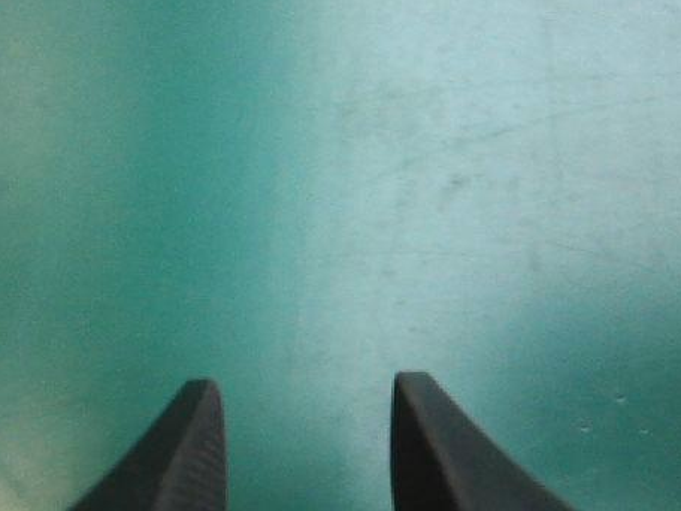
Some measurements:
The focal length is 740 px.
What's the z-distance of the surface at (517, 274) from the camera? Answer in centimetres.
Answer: 23.1
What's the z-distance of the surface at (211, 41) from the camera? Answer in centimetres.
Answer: 25.0
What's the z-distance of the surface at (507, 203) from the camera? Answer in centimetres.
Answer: 23.8
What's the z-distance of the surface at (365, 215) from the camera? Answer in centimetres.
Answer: 23.4
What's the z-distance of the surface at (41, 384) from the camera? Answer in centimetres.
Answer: 21.0
